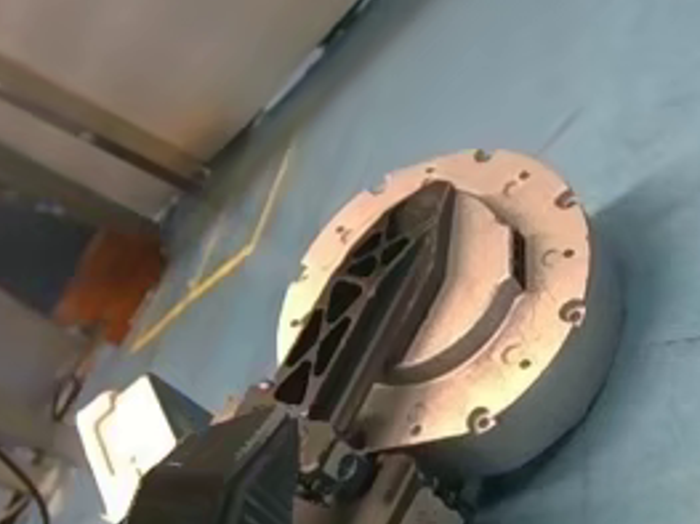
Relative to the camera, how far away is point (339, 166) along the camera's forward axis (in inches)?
24.06

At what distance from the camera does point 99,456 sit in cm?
28.7

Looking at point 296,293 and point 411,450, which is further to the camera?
point 296,293

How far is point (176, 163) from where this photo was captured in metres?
1.050

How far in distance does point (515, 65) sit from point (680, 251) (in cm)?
18.9

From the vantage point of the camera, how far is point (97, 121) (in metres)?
1.020

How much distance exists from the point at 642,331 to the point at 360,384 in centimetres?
7.1

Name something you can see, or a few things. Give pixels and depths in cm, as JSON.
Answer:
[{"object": "lid", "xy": [459, 280], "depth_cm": 26.9}]

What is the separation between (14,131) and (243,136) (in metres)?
0.251

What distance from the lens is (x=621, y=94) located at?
32.9cm

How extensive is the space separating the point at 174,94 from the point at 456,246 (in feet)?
2.416

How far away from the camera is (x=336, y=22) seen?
2.624 ft

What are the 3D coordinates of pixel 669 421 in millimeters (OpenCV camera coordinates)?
(72, 36, 234)

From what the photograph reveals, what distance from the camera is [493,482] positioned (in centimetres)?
28.5

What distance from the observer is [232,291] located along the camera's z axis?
0.721 metres

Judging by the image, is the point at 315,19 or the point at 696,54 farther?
the point at 315,19

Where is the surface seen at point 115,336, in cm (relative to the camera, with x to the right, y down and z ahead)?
(-23.8, 7.7, 108.3)
